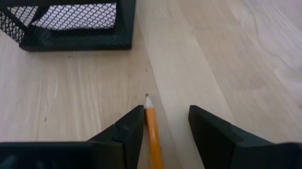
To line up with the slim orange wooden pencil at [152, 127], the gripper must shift left.
